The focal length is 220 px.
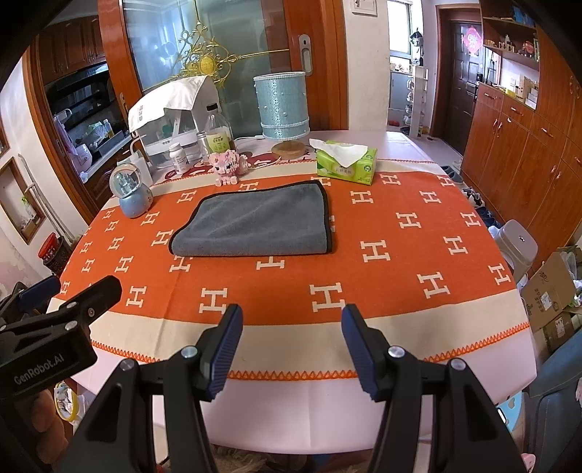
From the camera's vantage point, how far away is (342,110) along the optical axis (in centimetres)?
68.5

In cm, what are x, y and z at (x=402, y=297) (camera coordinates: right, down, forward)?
(16.3, 7.0, 29.5)

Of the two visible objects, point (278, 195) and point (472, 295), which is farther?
point (278, 195)

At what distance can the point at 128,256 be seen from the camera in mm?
412

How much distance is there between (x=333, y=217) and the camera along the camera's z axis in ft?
1.374

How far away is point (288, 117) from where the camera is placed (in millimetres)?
490

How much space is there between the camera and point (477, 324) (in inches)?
9.47

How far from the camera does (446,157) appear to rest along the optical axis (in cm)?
204.0

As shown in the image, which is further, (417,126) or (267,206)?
(417,126)

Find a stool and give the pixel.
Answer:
(518,247)

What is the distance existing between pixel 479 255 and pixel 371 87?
2.175ft

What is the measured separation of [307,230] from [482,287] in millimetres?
334

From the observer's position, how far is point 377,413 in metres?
0.199

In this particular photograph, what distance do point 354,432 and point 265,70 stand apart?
0.972 metres

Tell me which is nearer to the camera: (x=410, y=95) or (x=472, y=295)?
(x=472, y=295)

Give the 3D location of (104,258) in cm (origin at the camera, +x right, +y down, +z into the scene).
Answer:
(-48.0, 2.1, 41.9)

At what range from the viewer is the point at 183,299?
33.0cm

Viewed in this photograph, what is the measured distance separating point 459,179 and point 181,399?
2459mm
